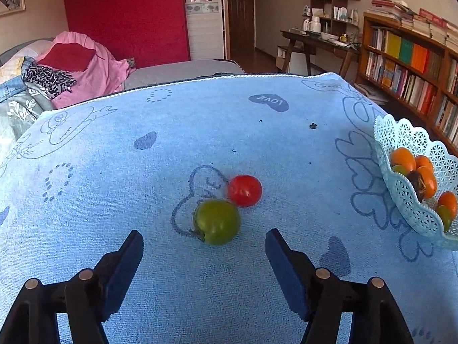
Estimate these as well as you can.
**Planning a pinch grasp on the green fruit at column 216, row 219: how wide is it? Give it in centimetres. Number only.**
3.4

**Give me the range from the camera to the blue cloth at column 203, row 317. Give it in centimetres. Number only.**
11.6

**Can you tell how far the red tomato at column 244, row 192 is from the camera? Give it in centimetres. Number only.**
16.8

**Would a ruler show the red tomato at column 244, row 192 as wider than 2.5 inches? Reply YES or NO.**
NO

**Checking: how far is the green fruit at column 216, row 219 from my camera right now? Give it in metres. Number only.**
0.143

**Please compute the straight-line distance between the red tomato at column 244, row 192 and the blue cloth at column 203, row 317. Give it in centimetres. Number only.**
10.3

